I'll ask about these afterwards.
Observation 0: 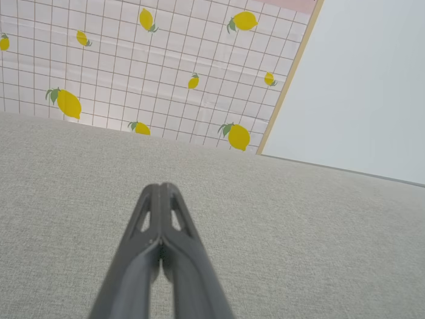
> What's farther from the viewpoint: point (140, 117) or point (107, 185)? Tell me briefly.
The more distant is point (140, 117).
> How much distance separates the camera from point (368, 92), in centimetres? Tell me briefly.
Somewhere near 123.5 centimeters.
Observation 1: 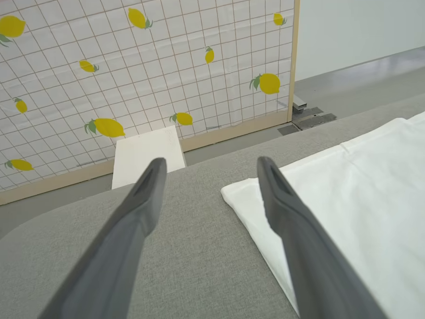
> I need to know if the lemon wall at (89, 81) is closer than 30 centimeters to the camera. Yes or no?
no
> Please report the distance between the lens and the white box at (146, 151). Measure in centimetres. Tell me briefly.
I'd estimate 72.8 centimeters.
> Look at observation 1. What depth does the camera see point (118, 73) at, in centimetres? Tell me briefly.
Roughly 65.5 centimeters.
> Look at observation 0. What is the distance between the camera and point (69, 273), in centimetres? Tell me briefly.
I'd say 21.2 centimeters.
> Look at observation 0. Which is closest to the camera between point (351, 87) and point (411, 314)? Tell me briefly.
Looks like point (411, 314).
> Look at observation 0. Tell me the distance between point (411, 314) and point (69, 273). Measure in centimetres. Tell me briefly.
Around 31.1 centimeters.
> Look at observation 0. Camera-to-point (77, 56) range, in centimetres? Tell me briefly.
Approximately 84.1 centimeters.
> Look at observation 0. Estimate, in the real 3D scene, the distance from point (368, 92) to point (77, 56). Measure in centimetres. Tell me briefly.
Estimated: 105.1 centimeters.
